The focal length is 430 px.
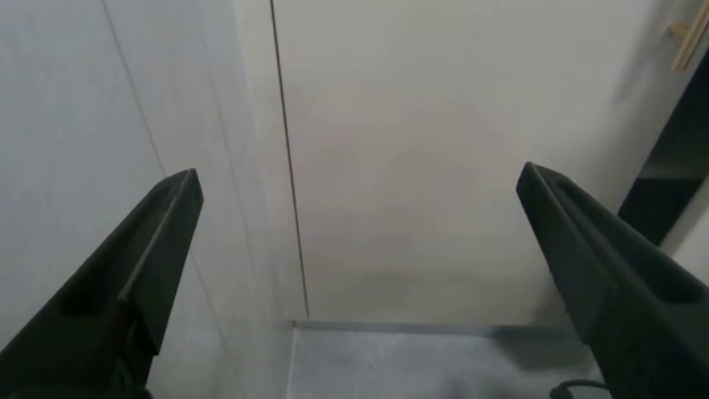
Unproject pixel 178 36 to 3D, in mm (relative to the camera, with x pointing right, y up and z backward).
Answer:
(-102, 94, -243)

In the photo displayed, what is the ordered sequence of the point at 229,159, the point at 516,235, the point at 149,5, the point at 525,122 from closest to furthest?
the point at 149,5 → the point at 229,159 → the point at 525,122 → the point at 516,235

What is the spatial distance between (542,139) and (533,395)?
486 mm

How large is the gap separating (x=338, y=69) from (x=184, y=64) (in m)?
0.18

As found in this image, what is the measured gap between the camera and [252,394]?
1.550 ft

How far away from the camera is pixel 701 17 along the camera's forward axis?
374 mm

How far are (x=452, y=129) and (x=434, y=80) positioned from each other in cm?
6.3

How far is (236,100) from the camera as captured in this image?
375 mm

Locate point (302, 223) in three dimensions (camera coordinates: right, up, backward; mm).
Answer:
(-66, -30, -544)

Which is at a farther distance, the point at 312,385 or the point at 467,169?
the point at 312,385

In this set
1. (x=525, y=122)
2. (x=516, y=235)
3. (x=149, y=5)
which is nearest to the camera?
(x=149, y=5)

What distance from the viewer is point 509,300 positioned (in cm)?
66.9

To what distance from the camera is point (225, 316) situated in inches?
14.25

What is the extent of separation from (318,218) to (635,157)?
366mm

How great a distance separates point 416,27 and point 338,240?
0.28 meters

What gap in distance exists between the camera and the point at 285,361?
695mm

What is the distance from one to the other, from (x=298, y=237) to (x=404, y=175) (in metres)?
0.16

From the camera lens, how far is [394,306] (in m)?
0.67

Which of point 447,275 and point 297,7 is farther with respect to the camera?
point 447,275

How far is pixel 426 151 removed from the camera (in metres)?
0.48

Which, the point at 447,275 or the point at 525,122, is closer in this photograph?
the point at 525,122

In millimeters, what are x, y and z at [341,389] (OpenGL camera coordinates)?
(-24, -325, -740)

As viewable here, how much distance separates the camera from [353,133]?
459mm
